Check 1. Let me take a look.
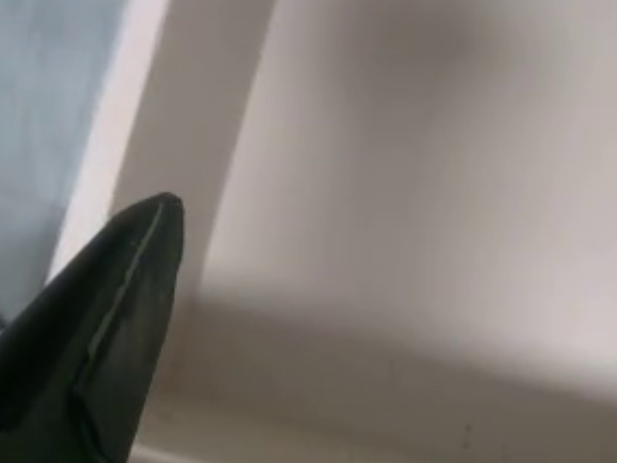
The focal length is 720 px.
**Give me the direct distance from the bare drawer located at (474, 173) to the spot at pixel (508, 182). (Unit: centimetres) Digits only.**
2.0

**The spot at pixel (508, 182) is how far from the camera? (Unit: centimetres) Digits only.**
37.8

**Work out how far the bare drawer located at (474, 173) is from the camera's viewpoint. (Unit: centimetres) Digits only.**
37.9

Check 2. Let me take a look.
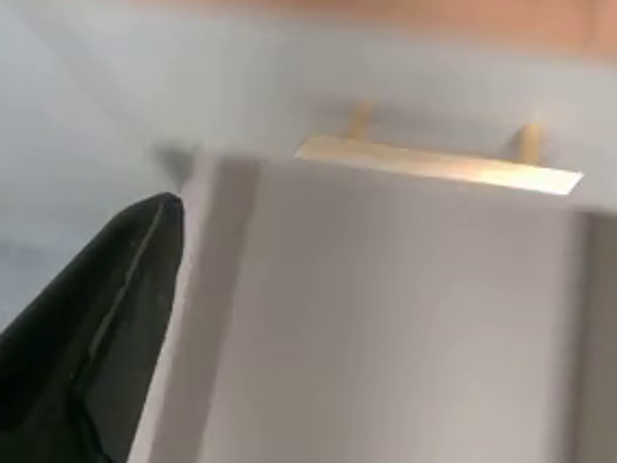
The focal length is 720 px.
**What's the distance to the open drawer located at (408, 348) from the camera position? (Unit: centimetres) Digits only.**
60.2

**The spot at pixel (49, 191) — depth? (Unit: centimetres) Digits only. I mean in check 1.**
84.8

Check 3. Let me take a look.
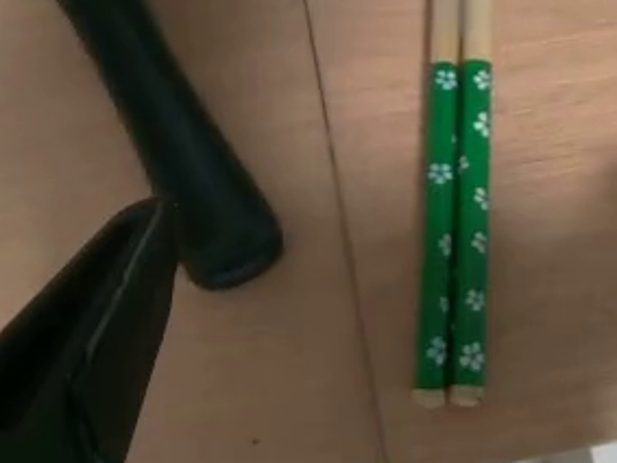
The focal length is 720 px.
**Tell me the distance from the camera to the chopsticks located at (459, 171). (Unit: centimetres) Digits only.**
15.6

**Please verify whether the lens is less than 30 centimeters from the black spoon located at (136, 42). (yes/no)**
yes

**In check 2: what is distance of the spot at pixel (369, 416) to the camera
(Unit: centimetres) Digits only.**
59.7

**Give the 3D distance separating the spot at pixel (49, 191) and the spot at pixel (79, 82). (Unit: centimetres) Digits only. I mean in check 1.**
12.7

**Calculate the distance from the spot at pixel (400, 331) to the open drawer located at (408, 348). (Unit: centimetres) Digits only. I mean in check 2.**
1.7

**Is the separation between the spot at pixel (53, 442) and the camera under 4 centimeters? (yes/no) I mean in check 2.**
no

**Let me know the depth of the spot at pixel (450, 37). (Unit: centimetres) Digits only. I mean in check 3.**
16.3

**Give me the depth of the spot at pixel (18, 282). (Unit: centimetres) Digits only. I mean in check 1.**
85.9

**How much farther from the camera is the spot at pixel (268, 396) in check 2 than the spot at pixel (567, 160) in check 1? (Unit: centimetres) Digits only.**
25.2

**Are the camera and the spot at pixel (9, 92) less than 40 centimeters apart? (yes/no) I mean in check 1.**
no

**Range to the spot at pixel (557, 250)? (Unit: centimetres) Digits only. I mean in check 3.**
15.2

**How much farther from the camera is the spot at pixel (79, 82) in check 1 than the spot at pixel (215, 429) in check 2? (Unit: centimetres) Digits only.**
21.0

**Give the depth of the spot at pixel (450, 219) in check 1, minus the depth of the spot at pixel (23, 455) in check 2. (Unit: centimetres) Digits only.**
30.4

